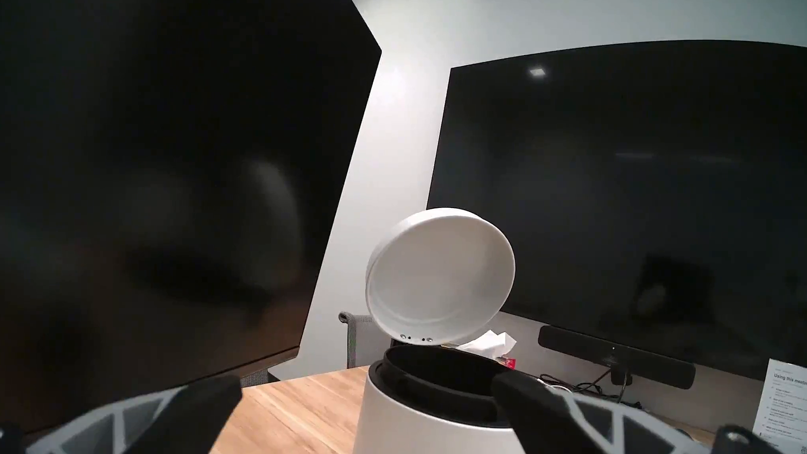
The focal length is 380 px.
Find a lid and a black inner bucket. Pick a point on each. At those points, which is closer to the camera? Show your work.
Lid: at (441, 267), depth ~ 46.7 cm
Black inner bucket: at (423, 385), depth ~ 30.6 cm
Depths: 30.6 < 46.7
Answer: black inner bucket
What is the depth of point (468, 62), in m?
1.627
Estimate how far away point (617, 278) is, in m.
1.113
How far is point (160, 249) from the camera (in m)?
0.222
